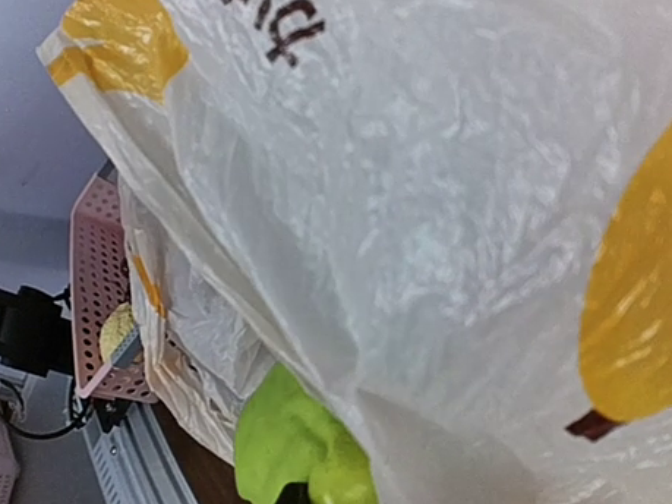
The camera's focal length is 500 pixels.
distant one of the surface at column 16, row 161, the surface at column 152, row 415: the surface at column 16, row 161
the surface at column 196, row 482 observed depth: 0.374 m
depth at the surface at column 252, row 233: 0.076 m
